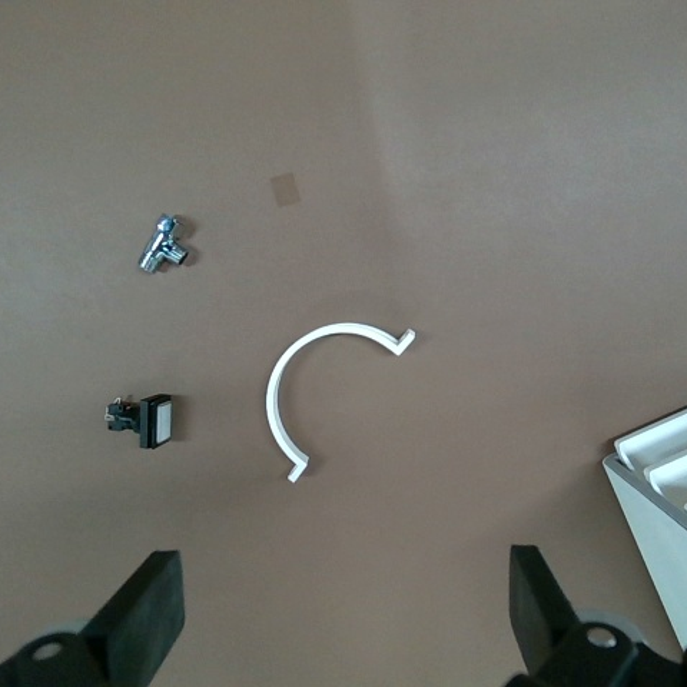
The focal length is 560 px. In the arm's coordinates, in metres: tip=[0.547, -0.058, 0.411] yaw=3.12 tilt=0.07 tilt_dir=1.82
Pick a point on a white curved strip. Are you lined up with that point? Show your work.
White curved strip: pixel (272, 408)
Going straight down, the gripper lands at: (366, 348)
Gap right in the picture ≈ -0.098 m
Gap up in the picture ≈ -0.058 m
Picture right, in the arm's axes = (cos(yaw), sin(yaw)) = (cos(3.12), sin(3.12)) = (-1.000, 0.022)
Picture up, in the arm's axes = (-sin(yaw), cos(yaw)) = (-0.022, -1.000)
Move = gap right × picture right + gap up × picture up = -0.098 × (-1.000, 0.022) + (-0.058) × (-0.022, -1.000) = (0.099, 0.056) m
Goal = tip + move = (0.547, -0.058) + (0.099, 0.056) = (0.646, -0.002) m
Distance to move = √(0.099² + 0.056²) = 0.114 m
Lined up (within 0.02 m)? 0.114 ≥ 0.02, so no
